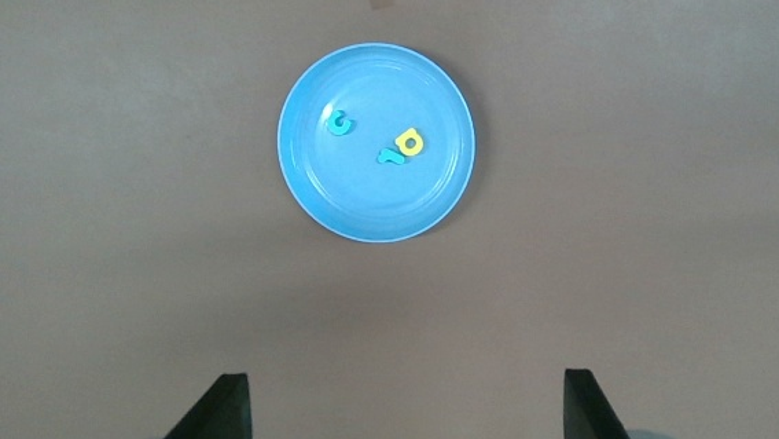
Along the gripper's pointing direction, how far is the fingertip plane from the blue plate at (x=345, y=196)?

About 39.3 centimetres

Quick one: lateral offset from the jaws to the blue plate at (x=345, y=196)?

Left: 9.3 centimetres

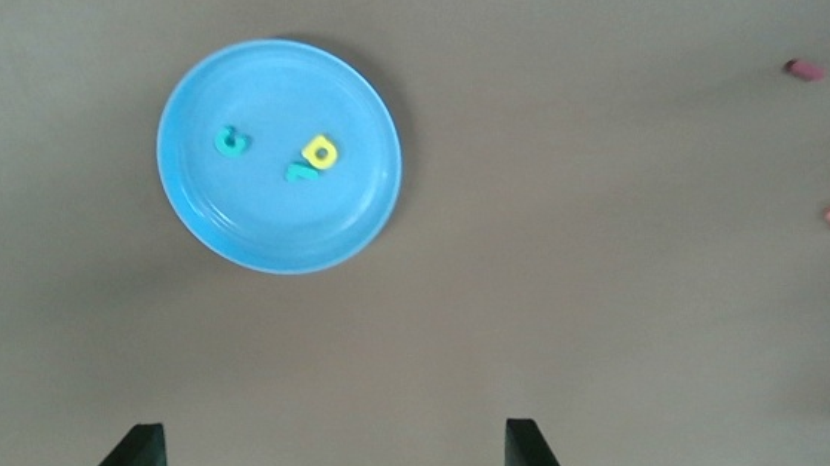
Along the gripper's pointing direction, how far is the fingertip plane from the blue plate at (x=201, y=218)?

About 33.4 centimetres

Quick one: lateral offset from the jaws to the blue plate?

Left: 14.0 centimetres

